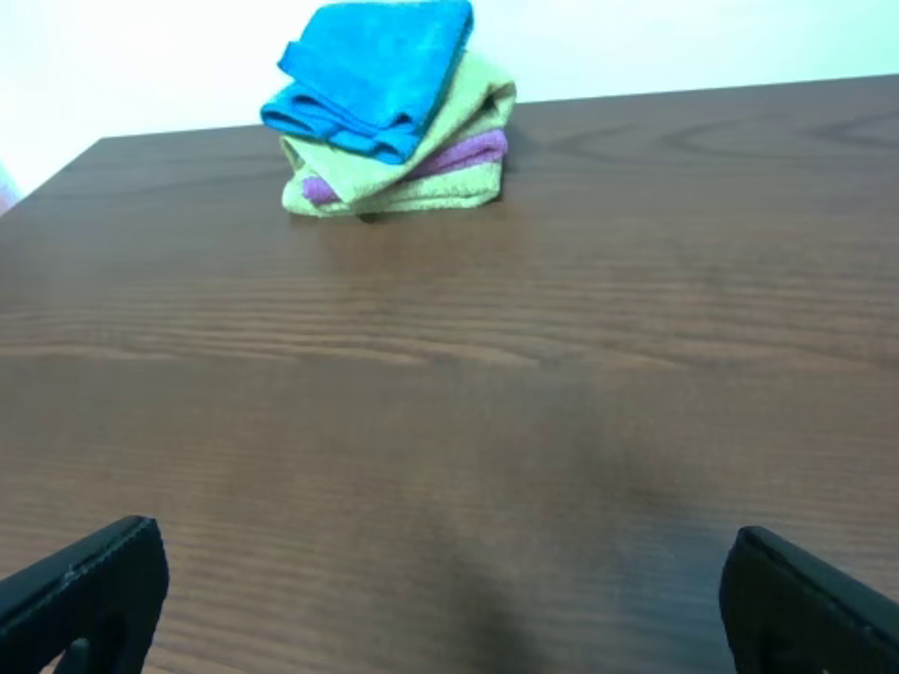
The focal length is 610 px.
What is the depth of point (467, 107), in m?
0.427
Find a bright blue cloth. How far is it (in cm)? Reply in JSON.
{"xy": [369, 62], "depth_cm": 42.9}
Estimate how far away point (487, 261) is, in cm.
39.8
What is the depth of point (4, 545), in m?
0.288
